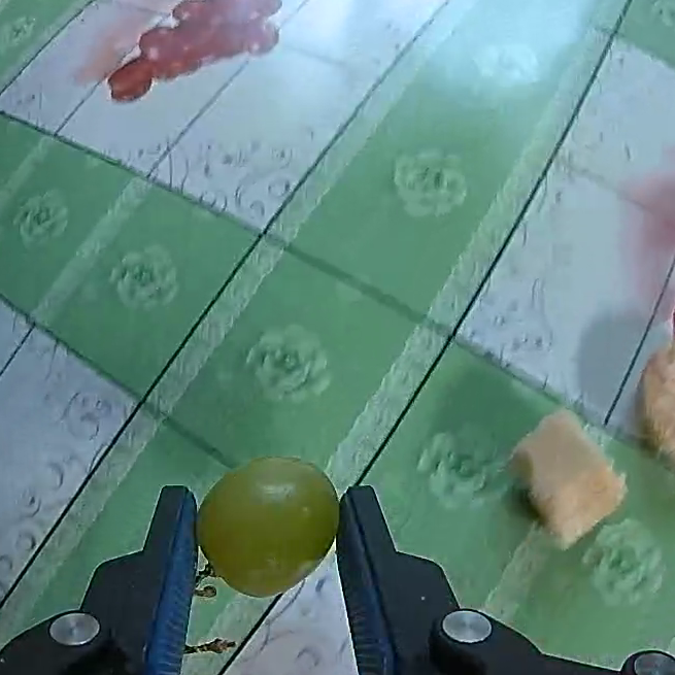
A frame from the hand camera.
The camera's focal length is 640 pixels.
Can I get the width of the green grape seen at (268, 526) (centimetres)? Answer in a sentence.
The green grape seen at (268, 526) is approximately 2.5 centimetres in width.
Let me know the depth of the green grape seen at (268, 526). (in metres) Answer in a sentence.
The estimated depth of the green grape seen at (268, 526) from the camera is 0.112 metres.
